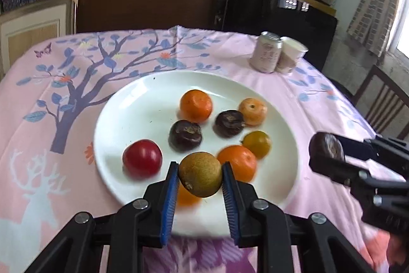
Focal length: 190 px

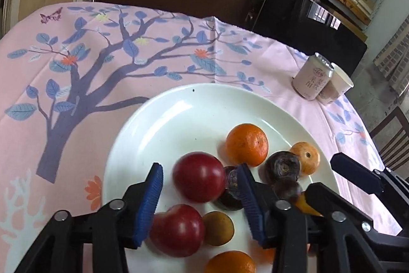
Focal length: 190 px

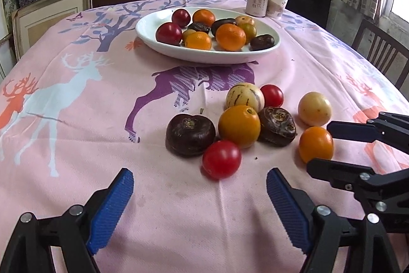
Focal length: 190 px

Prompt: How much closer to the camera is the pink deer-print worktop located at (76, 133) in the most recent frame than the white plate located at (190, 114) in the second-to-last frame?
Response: 4.3 cm

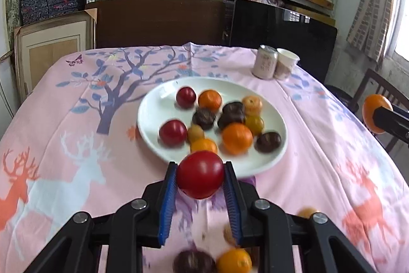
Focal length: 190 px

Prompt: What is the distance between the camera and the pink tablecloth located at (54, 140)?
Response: 26.0 cm

